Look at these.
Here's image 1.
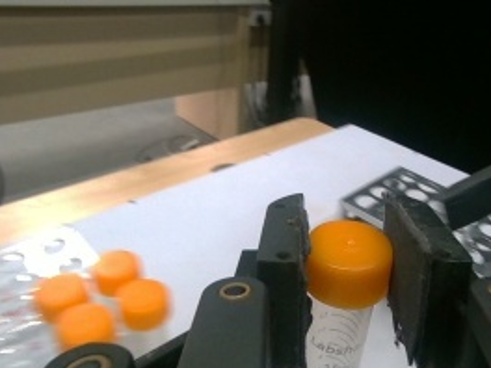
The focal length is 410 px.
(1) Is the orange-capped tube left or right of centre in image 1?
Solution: left
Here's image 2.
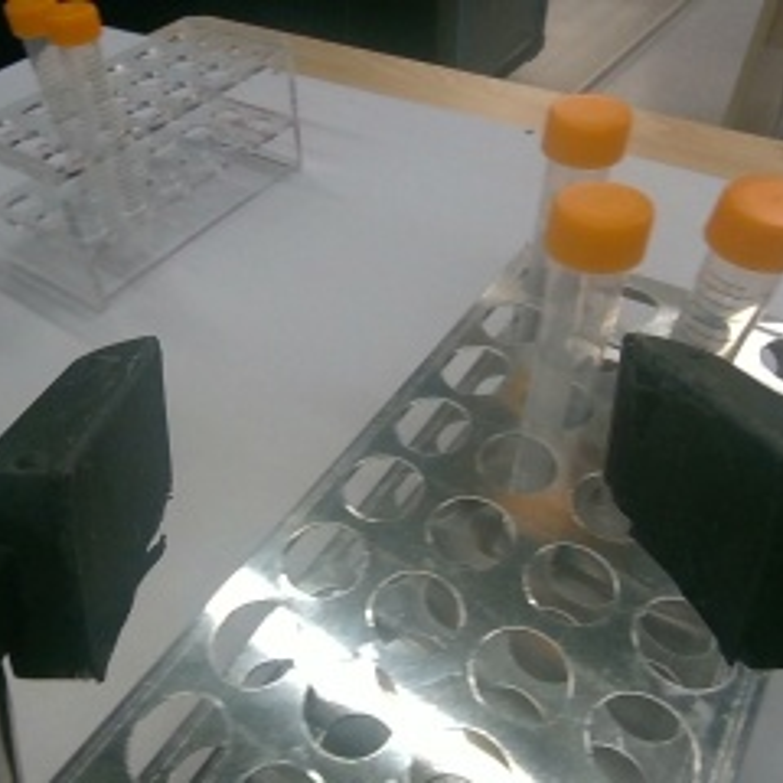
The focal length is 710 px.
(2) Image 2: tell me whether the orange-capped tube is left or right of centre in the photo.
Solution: right
